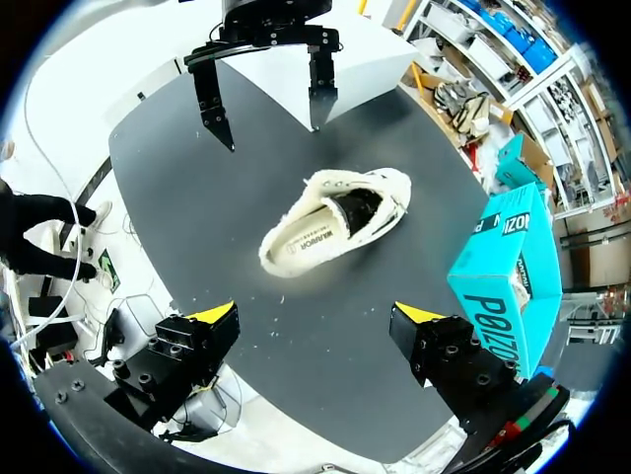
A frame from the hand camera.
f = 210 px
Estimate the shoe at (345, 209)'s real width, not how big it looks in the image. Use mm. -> Looks like 97 millimeters.
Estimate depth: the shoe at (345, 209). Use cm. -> 25.1 centimeters or so.
